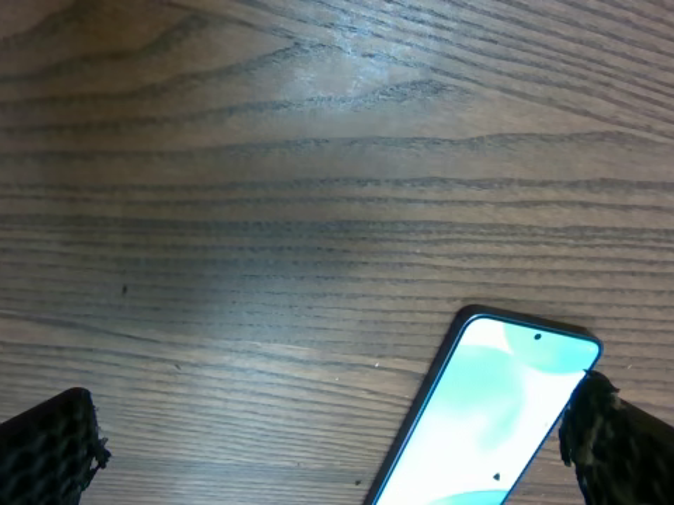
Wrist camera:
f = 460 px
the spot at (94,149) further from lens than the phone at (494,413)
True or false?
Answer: false
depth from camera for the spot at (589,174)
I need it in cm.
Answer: Roughly 19.0 centimeters.
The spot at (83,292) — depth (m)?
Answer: It's about 0.174 meters away.
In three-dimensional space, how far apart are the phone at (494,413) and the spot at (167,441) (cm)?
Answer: Roughly 15.9 centimeters in a straight line.
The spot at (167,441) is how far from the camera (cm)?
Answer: About 21.1 centimeters.
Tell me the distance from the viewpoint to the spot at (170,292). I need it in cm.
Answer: Its depth is about 18.0 centimeters.
